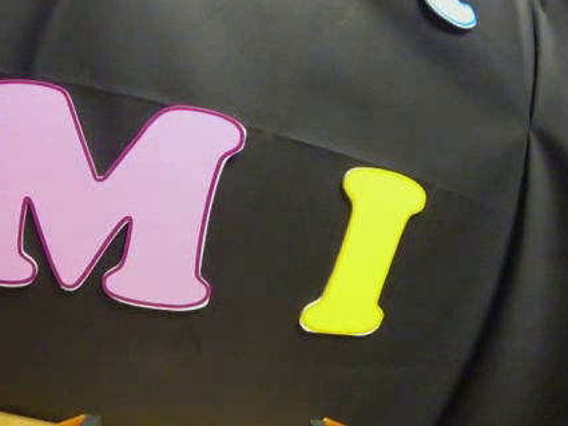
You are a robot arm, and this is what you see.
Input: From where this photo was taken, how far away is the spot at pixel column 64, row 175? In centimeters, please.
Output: 49.7 cm
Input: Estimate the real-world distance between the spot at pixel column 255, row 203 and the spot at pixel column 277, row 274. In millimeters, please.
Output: 122 mm
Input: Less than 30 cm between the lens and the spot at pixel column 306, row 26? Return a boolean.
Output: False
